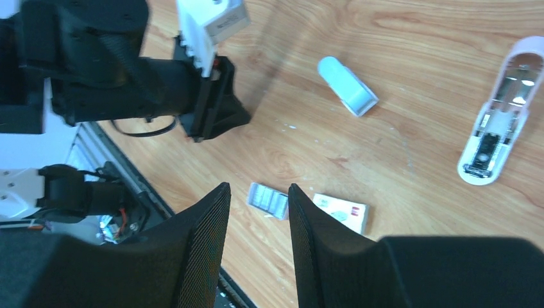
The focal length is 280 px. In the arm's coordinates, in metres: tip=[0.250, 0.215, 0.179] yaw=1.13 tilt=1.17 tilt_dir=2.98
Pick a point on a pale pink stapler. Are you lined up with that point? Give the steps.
Pale pink stapler: at (501, 122)
Going straight down, the gripper lands at: (355, 200)
Offset right in the picture ≈ 0.124 m
Offset up in the picture ≈ 0.053 m
Picture right, in the arm's axes = (cos(yaw), sin(yaw)) = (cos(1.13), sin(1.13)) = (0.427, 0.904)
Picture up, in the arm's axes = (-sin(yaw), cos(yaw)) = (-0.904, 0.427)
Move = offset right × picture right + offset up × picture up = 0.124 × (0.427, 0.904) + 0.053 × (-0.904, 0.427) = (0.005, 0.135) m
Goal = tip + move = (0.250, 0.215) + (0.005, 0.135) = (0.255, 0.350) m
Length of the move = √(0.005² + 0.135²) = 0.135 m
Lined up (within 0.02 m)? 0.135 ≥ 0.02, so no
